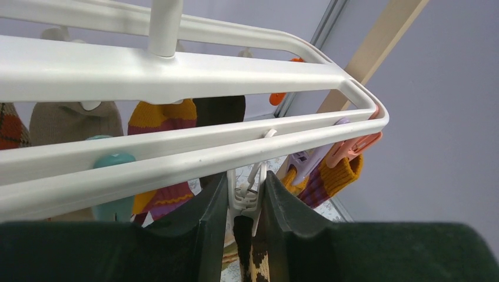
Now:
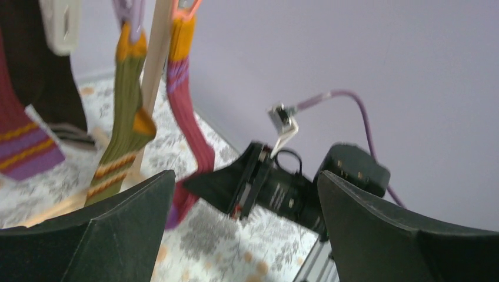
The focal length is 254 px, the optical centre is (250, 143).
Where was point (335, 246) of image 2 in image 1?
on the gripper
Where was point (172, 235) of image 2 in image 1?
out of view
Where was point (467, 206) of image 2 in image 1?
out of view
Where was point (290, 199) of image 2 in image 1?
out of view
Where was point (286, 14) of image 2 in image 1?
[443, 93]
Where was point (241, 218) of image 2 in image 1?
out of view
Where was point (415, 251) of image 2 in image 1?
on the gripper
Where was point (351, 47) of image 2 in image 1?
out of view
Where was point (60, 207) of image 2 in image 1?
hidden
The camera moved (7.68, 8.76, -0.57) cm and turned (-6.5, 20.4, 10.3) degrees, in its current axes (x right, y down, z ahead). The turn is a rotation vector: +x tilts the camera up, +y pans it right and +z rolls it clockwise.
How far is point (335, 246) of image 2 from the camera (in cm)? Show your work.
Match in image 1: it moves with the camera, so can't triangulate
Estimated depth ≈ 12.2 cm
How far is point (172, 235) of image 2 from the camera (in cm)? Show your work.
Match in image 1: out of view, so can't triangulate
Estimated depth ≈ 50.6 cm
